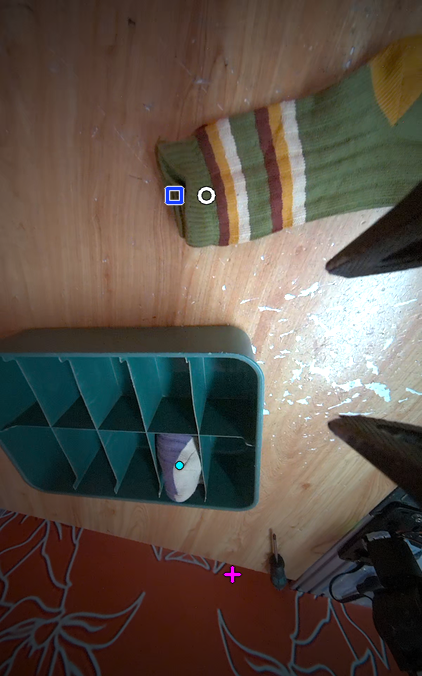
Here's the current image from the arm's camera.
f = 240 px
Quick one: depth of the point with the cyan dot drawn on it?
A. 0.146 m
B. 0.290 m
B
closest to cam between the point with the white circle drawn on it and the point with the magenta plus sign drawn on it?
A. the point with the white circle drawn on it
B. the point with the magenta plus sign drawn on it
A
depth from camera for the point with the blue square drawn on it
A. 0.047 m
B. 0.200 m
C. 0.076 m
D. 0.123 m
B
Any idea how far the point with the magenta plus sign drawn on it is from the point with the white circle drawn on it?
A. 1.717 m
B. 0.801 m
B
